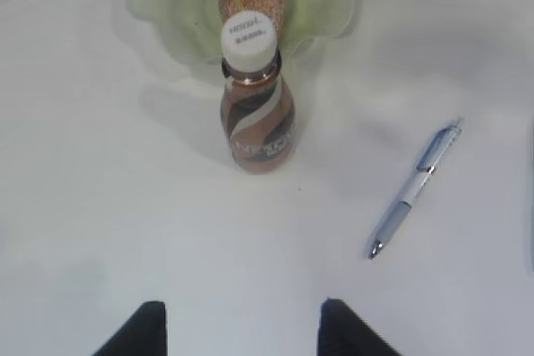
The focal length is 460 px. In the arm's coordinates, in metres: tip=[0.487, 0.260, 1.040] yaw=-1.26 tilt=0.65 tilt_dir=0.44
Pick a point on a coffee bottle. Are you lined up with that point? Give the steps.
Coffee bottle: at (258, 94)
Spot straight below the gripper: (270, 340)
Gap right in the image ≈ -0.002 m
Gap up in the image ≈ 0.152 m
Image right, in the arm's axes = (cos(yaw), sin(yaw)) = (cos(-1.26), sin(-1.26)) = (0.306, -0.952)
Image up, in the arm's axes = (-sin(yaw), cos(yaw)) = (0.952, 0.306)
Move = gap right × image right + gap up × image up = -0.002 × (0.306, -0.952) + 0.152 × (0.952, 0.306) = (0.144, 0.048) m
Goal = tip + move = (0.487, 0.260) + (0.144, 0.048) = (0.631, 0.308) m
Distance to move = √(0.144² + 0.048²) = 0.152 m
Lined up (within 0.02 m)? 0.152 ≥ 0.02, so no
